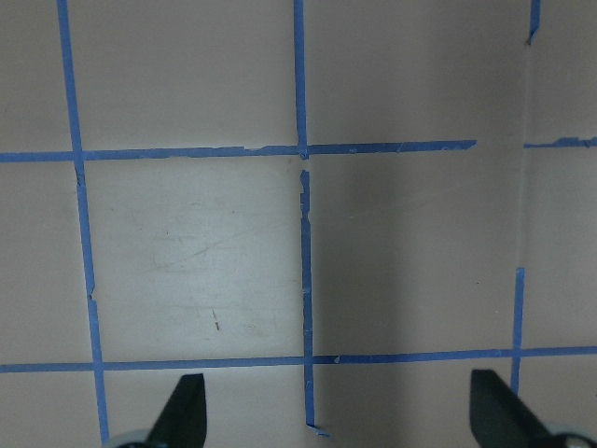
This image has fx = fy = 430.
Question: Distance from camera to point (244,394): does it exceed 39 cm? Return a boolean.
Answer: True

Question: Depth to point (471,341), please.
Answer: 49.9 cm.

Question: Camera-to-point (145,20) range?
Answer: 44.2 cm.

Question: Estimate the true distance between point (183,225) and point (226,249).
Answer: 5.4 cm.

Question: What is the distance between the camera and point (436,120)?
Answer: 46.1 cm.

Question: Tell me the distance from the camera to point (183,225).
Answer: 47.4 cm.

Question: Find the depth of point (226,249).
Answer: 47.9 cm.

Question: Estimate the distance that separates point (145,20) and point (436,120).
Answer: 31.9 cm.

